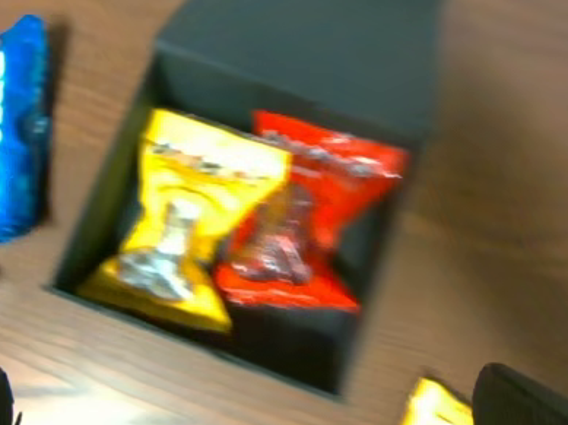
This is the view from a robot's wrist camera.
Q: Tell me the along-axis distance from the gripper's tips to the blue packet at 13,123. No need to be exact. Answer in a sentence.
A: The forward distance from the fingertips along the gripper's axis to the blue packet at 13,123 is 11 inches.
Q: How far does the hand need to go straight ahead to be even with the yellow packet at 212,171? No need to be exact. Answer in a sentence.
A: The fingertips would draw level with the yellow packet at 212,171 after a forward move of 10 inches.
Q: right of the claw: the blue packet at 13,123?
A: no
